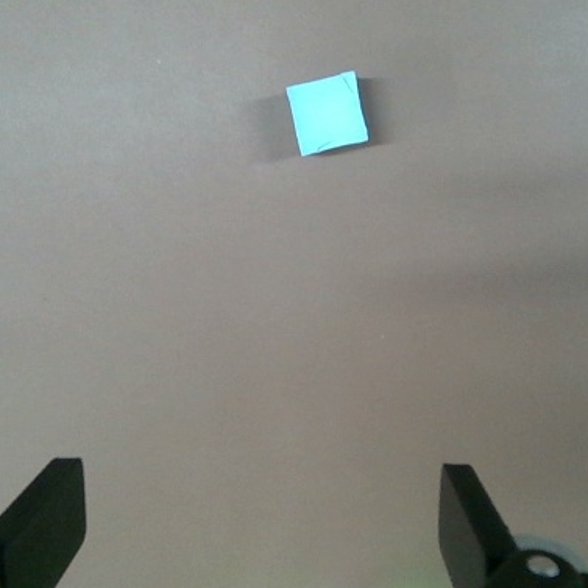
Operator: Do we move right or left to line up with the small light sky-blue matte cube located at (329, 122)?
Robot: Right, that's it.
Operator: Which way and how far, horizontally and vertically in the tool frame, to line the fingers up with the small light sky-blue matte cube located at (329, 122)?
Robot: Shift 3.4 cm to the right and 15.8 cm up.
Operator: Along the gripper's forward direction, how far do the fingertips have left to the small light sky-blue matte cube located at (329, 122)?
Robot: 37.5 cm ahead.
